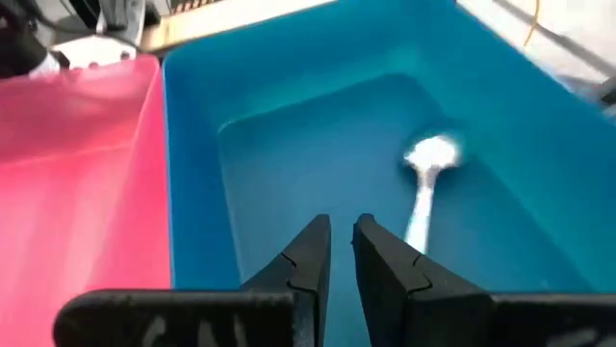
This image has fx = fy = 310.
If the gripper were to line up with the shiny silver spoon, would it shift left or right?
Right
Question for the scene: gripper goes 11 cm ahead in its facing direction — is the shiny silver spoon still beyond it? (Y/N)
N
